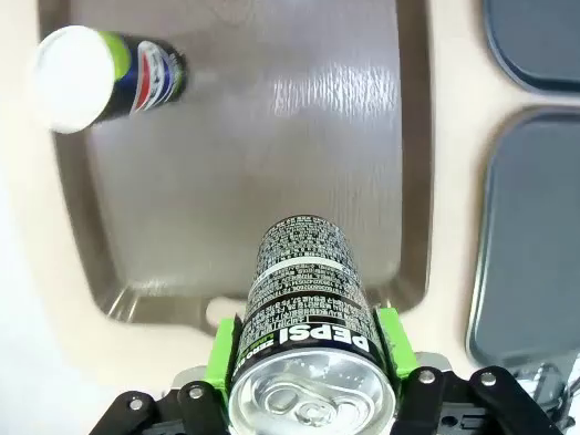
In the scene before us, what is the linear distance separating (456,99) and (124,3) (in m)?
0.262

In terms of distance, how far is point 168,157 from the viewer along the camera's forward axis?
0.301 meters

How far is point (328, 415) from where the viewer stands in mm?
125

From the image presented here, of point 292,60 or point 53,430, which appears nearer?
point 292,60

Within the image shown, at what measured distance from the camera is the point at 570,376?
55.8 cm

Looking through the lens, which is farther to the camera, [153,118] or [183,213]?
[183,213]

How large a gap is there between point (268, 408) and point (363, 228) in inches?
8.17

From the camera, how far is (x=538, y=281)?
32.9cm

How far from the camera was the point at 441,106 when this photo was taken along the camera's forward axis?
0.916 ft

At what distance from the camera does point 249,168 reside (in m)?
0.302

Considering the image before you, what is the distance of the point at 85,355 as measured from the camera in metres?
0.388

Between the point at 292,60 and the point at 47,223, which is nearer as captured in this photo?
the point at 292,60

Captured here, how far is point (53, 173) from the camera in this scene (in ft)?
1.018

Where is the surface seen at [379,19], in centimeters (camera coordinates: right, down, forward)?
(6.3, -14.1, 25.7)

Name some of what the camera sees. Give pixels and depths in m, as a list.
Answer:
- brown tray (270, 153): 0.297 m
- Pepsi can (307, 291): 0.155 m

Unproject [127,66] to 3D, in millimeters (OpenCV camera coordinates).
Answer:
(-80, -74, 178)

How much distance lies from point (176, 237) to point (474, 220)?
0.249m

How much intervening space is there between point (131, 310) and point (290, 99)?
23.3 cm
